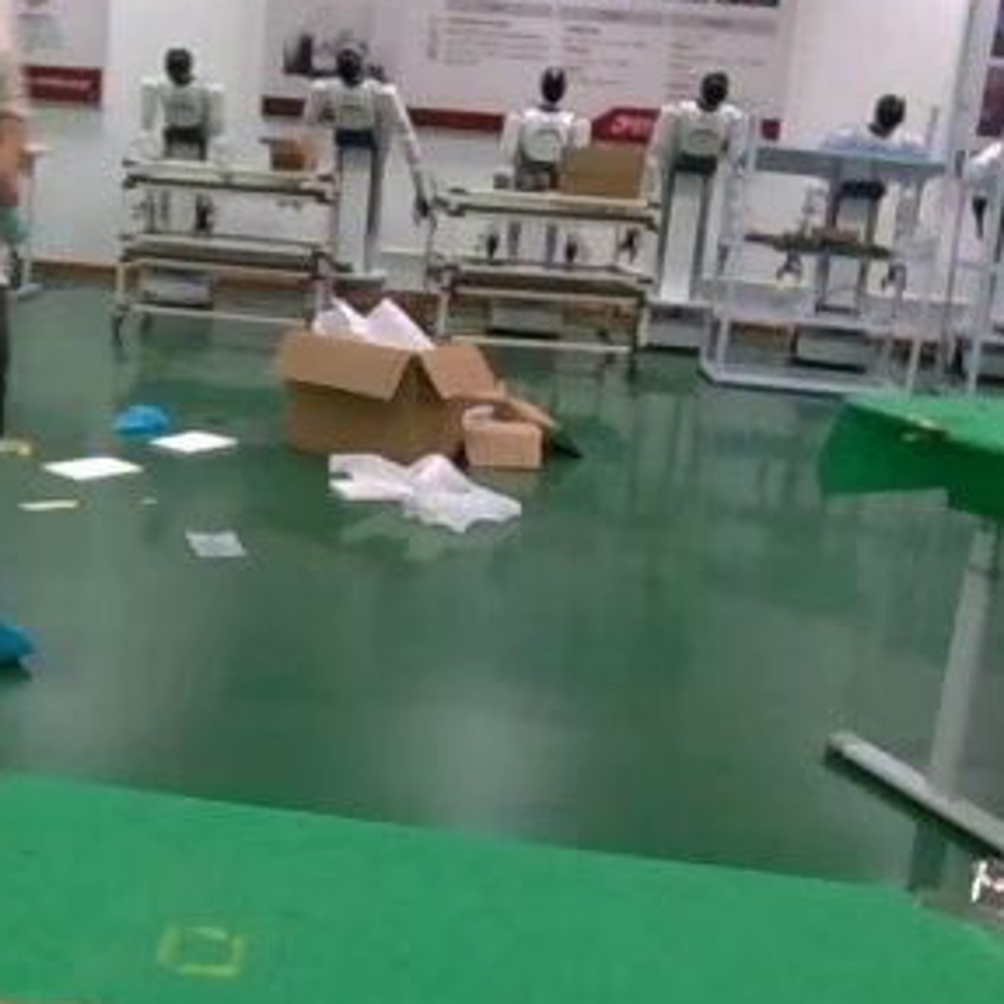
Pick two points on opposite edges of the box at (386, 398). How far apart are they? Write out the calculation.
True span ≈ 59.3 cm
Edges: (290, 390), (467, 405)
Apparent span = √((467 − 290)² + (405 − 390)²) = 178 px
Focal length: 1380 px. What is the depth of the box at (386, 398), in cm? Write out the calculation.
Distance = focal length × true span / apparent span = 1380 × 59.3 / 178 = 459.7 cm
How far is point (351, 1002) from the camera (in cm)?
62.0
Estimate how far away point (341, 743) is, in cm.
268.0
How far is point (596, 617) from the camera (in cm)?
336.6
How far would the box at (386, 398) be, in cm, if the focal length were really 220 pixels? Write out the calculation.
Distance = focal length × true span / apparent span = 220 × 59.3 / 178 = 73.3 cm
